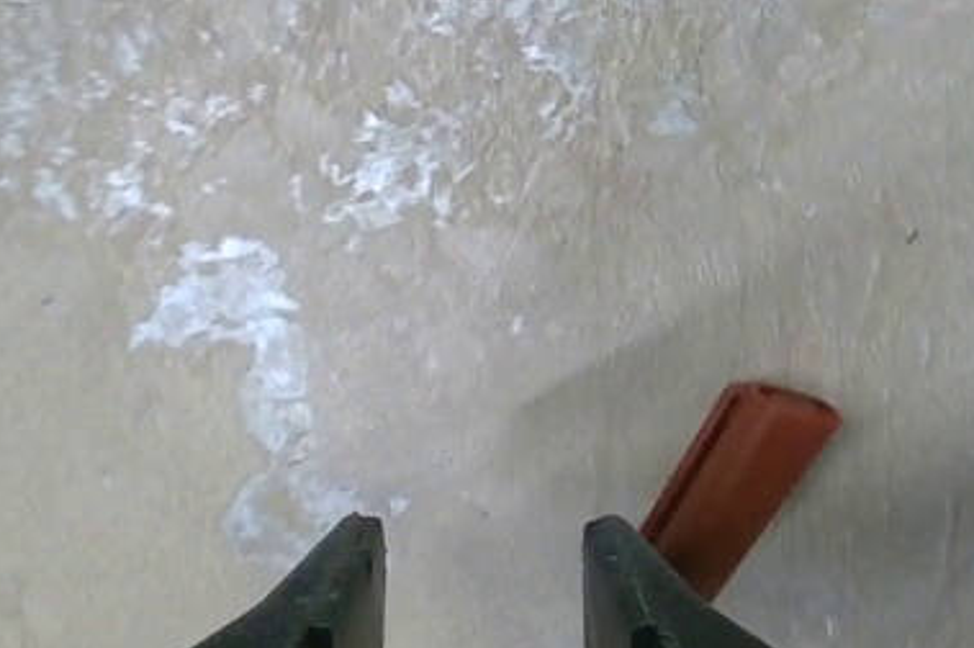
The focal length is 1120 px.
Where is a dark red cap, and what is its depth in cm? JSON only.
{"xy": [738, 482], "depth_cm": 15.0}
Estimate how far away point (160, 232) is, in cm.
17.7
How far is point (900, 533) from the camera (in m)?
0.147
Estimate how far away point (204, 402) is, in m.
0.184
